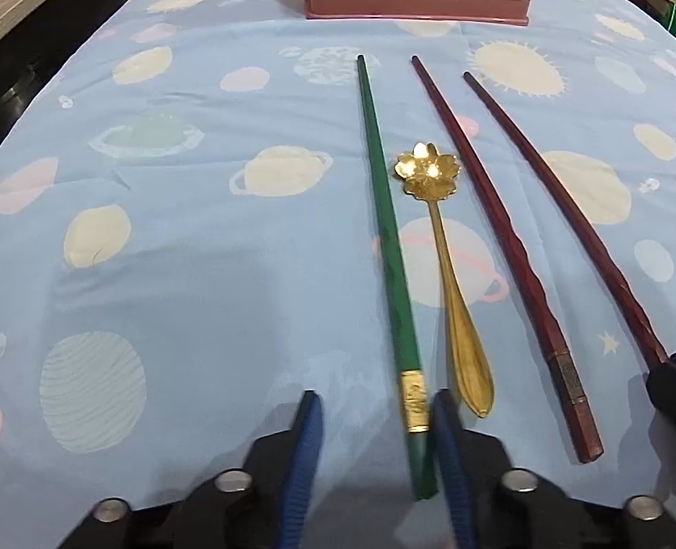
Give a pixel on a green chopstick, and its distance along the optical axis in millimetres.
383,230, 164 mm
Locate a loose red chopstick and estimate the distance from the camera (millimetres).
516,257, 154 mm
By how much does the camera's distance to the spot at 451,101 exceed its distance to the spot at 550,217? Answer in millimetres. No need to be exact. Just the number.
46
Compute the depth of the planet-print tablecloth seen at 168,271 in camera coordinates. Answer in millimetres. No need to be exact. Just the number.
156
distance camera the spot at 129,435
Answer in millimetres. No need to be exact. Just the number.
122
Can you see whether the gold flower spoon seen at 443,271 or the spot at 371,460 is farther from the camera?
gold flower spoon seen at 443,271
